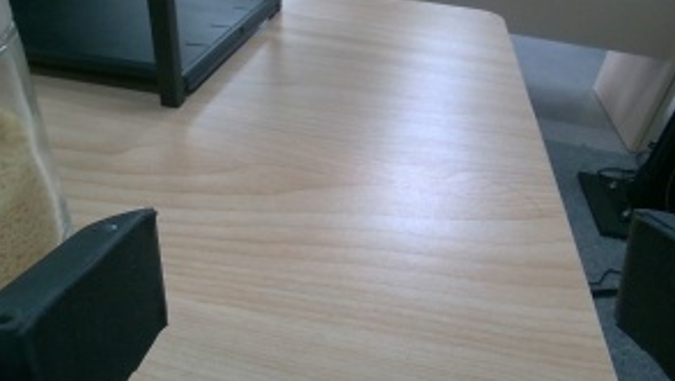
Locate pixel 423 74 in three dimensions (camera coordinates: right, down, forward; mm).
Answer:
(60, -80, 344)

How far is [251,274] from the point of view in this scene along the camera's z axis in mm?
178

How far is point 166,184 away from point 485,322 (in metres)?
0.14

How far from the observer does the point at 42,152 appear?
0.476 feet

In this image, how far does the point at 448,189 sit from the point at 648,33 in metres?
1.68

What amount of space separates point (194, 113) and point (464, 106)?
16.1cm

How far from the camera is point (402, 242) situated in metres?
0.20

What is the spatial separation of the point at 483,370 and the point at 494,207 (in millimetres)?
89

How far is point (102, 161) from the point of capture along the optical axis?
0.741 ft

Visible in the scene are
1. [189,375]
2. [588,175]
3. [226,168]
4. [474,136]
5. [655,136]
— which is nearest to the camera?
[189,375]

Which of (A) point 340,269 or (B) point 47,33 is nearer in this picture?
(A) point 340,269

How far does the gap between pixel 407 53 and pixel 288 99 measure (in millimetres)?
124

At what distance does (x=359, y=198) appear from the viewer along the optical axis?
220 millimetres

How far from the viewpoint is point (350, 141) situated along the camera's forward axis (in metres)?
0.26

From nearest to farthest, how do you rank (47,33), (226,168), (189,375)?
(189,375)
(226,168)
(47,33)

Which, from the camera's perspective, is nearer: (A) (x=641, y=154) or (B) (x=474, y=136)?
(B) (x=474, y=136)

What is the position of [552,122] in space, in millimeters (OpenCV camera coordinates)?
(806, -254, 1852)

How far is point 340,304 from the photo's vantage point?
0.560 ft

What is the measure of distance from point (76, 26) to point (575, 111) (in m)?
1.97

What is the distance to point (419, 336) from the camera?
6.38 inches

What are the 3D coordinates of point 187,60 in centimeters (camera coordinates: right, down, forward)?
(-8.7, -7.5, 29.1)

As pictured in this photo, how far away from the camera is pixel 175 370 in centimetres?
14.5

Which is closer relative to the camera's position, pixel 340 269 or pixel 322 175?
pixel 340 269
